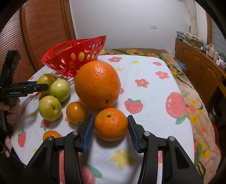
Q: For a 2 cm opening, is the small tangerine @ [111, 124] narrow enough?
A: no
